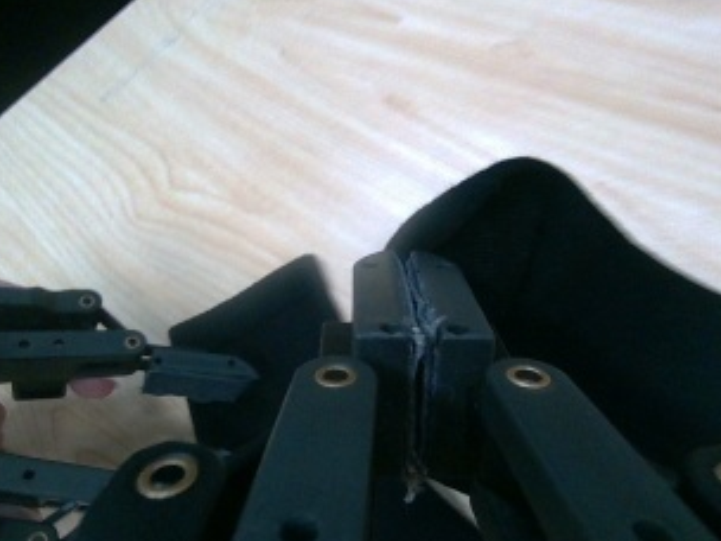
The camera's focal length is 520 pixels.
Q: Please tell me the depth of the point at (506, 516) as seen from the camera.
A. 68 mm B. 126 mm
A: A.
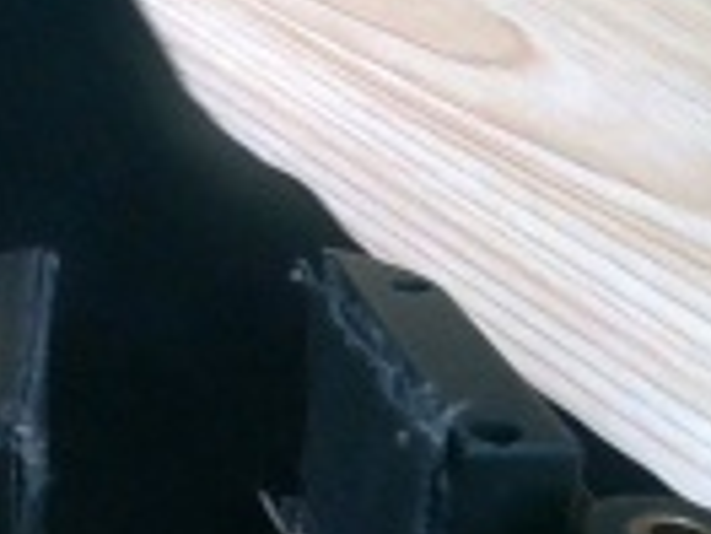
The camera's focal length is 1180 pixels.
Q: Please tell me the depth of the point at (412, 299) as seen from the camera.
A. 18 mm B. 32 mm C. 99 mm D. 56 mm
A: C.
